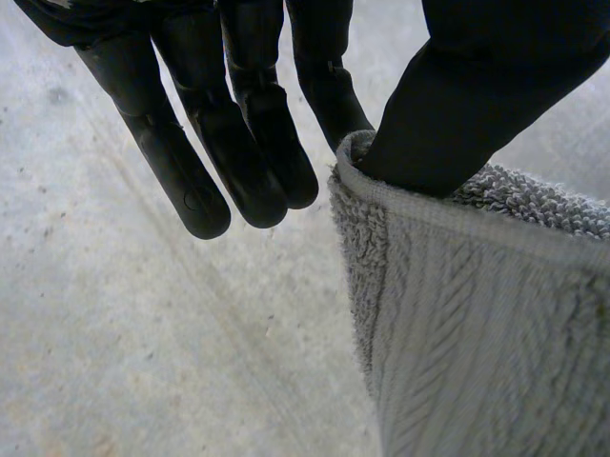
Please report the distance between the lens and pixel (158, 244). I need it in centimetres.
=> 70.6 cm
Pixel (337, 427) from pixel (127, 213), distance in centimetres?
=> 55.8 cm
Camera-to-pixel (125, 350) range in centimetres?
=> 61.6 cm
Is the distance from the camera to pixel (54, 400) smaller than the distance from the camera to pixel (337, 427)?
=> yes
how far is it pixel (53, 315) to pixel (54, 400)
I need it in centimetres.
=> 13.0 cm
